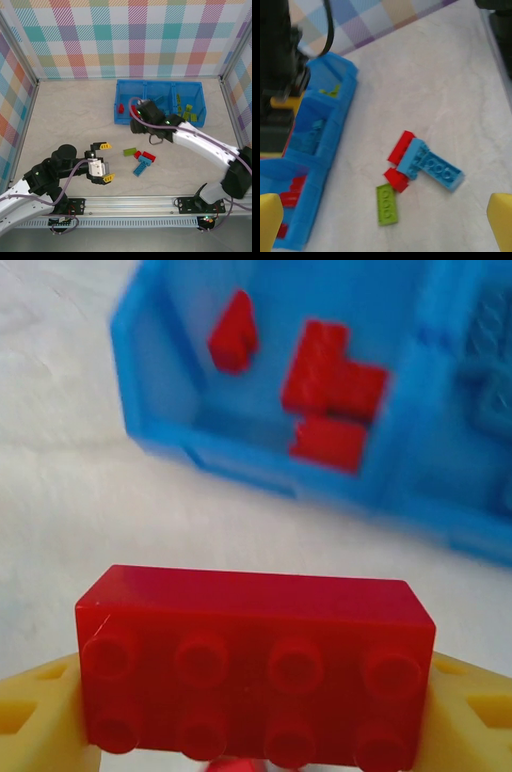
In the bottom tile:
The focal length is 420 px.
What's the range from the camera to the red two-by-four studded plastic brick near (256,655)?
0.072 m.
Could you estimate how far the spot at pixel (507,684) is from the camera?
0.072 m.
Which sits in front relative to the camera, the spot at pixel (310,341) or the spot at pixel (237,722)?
The spot at pixel (237,722).
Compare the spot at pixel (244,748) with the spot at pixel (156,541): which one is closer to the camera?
The spot at pixel (244,748).
